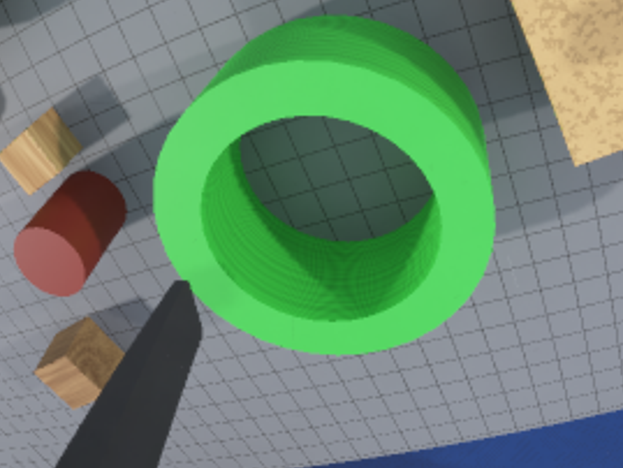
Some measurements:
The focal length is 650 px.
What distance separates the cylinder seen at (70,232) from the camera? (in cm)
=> 23.1 cm
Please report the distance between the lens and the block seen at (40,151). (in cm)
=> 23.3 cm
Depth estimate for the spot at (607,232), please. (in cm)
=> 23.6 cm
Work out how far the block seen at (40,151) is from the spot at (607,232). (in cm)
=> 22.3 cm
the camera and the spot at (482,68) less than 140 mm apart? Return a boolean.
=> false
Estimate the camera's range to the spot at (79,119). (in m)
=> 0.248 m
